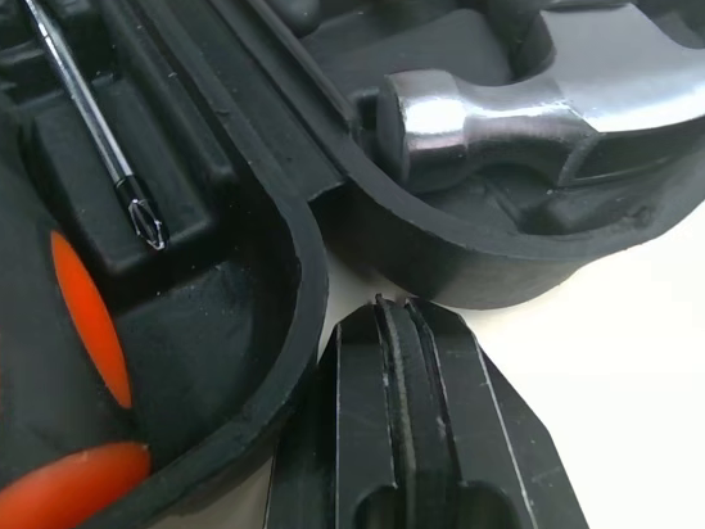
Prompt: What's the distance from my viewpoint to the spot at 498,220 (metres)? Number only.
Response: 0.098

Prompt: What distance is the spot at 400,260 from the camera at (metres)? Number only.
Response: 0.093

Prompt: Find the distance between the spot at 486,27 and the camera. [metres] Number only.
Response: 0.114

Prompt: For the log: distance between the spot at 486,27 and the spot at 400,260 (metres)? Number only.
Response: 0.062

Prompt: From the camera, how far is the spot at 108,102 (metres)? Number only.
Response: 0.106

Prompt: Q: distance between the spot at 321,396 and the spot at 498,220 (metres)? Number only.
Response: 0.053

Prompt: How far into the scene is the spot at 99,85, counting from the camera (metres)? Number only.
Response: 0.110

